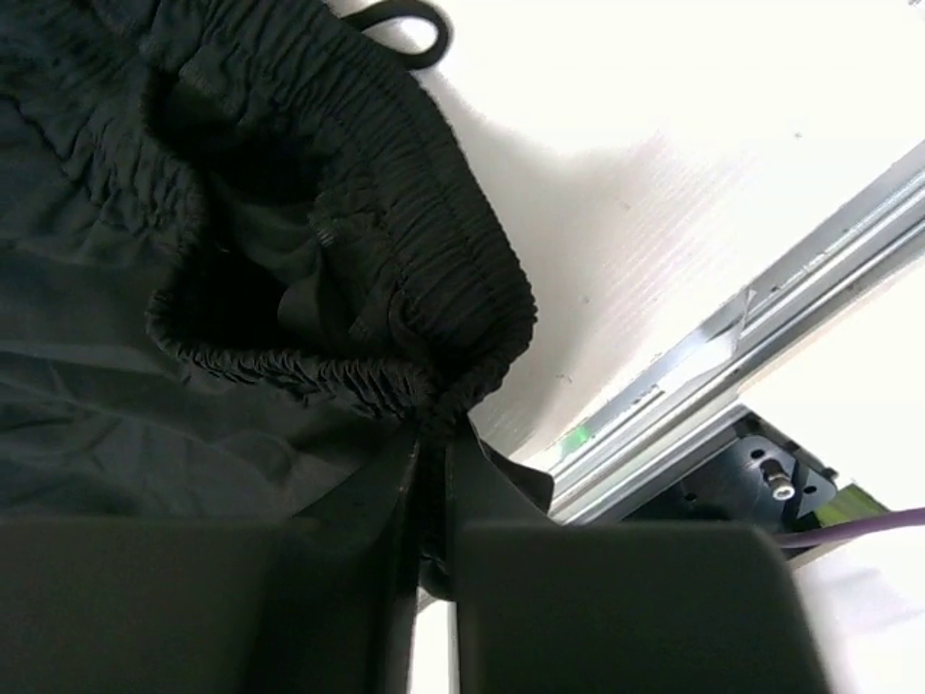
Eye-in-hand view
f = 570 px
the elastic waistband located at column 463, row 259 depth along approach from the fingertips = 0.05 m
